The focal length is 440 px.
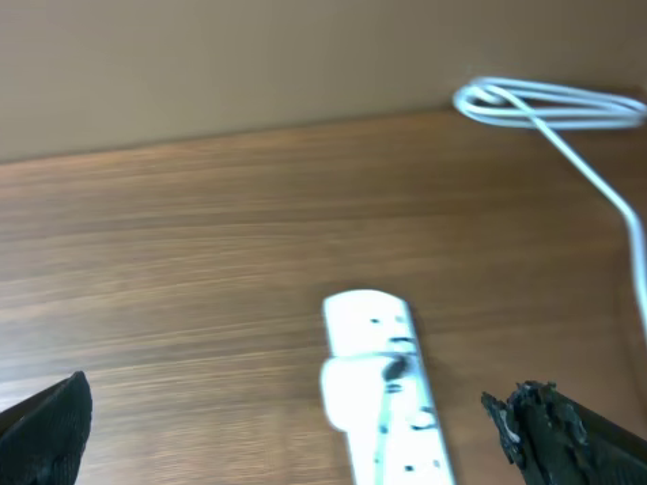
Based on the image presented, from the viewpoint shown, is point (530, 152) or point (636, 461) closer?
point (636, 461)

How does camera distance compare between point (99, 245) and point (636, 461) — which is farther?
point (99, 245)

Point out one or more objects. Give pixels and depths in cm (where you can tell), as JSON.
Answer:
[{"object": "socket", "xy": [388, 397], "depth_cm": 29.9}, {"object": "coiled white cord", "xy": [552, 103]}]

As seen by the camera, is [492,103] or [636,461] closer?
[636,461]

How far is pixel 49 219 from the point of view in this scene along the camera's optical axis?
0.41 meters

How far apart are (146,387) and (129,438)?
0.124ft

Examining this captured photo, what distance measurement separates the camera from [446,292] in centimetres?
40.2

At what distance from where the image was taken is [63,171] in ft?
1.44

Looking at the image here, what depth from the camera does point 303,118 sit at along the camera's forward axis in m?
0.48

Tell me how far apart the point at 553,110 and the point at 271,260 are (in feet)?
1.17

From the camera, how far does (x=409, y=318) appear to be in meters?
0.39

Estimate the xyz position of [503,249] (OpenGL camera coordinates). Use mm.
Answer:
(171, -6, -428)

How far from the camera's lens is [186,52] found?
1.244 feet

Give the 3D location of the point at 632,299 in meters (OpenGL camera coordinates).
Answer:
(0.281, -0.052, -0.411)

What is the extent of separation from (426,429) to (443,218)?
0.20 m

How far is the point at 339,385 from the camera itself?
30.7cm

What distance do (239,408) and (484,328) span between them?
0.713 ft

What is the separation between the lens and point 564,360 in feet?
1.25
